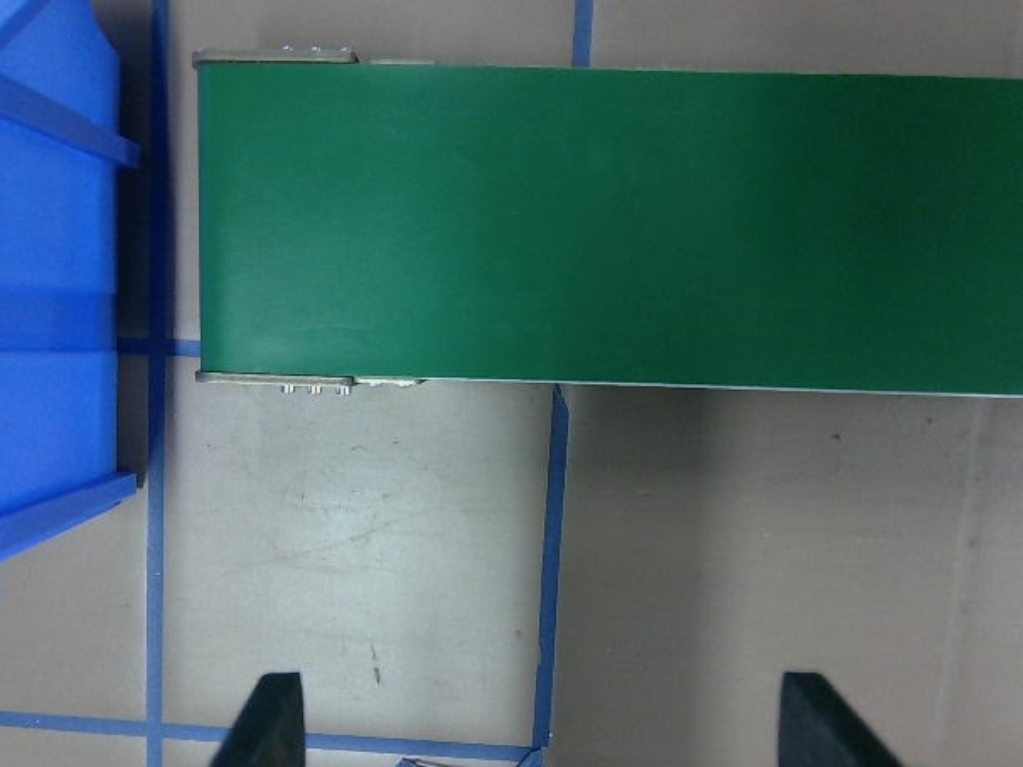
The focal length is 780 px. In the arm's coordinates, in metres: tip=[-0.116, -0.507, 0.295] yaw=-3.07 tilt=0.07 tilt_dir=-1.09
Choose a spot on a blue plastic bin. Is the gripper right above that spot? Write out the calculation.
Blue plastic bin: pixel (39, 147)
Where the gripper would land: (528, 479)
Error right in the image ≈ -0.226 m
Error up in the image ≈ 0.174 m
Image right, in the arm's axes = (cos(yaw), sin(yaw)) = (cos(-3.07), sin(-3.07)) = (-0.997, -0.072)
Image up, in the arm's axes = (-sin(yaw), cos(yaw)) = (0.072, -0.997)
Move = error right × image right + error up × image up = -0.226 × (-0.997, -0.072) + 0.174 × (0.072, -0.997) = (0.238, -0.157) m
Target = tip + move = (-0.116, -0.507) + (0.238, -0.157) = (0.122, -0.664) m
Distance to move = √(0.238² + (-0.157)²) = 0.285 m
Lined up (within 0.02 m)? 0.285 ≥ 0.02, so no
